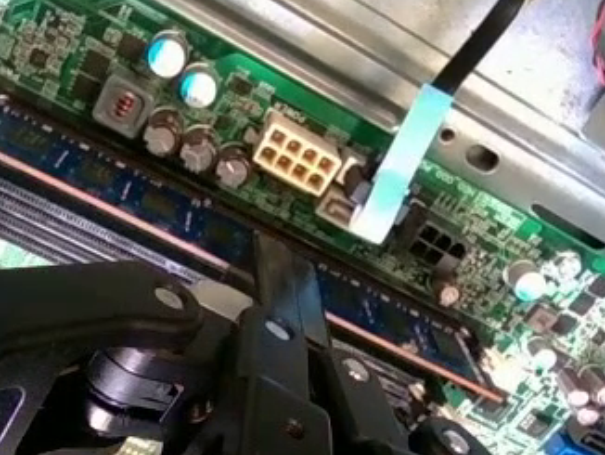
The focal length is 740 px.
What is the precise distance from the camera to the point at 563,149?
0.653 ft

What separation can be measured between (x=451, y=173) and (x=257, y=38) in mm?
58

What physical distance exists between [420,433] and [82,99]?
0.11m

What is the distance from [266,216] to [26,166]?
59 millimetres

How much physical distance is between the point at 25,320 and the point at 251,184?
96mm

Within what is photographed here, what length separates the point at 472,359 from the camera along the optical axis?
0.19m

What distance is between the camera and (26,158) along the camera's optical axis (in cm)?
14.8

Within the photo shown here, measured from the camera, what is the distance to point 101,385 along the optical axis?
0.11 meters

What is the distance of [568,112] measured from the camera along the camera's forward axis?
0.647ft

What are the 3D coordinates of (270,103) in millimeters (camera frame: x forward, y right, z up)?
(175, -8, 29)

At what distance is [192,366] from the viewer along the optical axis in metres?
0.11

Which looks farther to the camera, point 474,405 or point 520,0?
point 474,405

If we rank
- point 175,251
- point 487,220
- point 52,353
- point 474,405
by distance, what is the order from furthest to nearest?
1. point 474,405
2. point 487,220
3. point 175,251
4. point 52,353

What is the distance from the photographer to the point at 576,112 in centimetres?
19.7

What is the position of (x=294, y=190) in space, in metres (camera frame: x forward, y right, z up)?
(0.182, -0.002, 0.009)

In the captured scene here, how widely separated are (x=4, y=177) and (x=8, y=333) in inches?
3.55

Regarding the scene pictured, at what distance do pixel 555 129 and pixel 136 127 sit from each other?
107 mm

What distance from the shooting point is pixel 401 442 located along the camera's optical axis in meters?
0.11

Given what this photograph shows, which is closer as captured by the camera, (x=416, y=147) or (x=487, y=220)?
(x=416, y=147)

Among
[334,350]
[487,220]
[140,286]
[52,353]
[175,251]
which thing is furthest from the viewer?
[487,220]

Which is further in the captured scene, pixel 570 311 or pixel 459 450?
pixel 570 311

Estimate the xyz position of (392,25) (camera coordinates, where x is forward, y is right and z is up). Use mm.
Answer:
(185, 21, 49)

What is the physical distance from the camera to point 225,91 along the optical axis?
172 mm
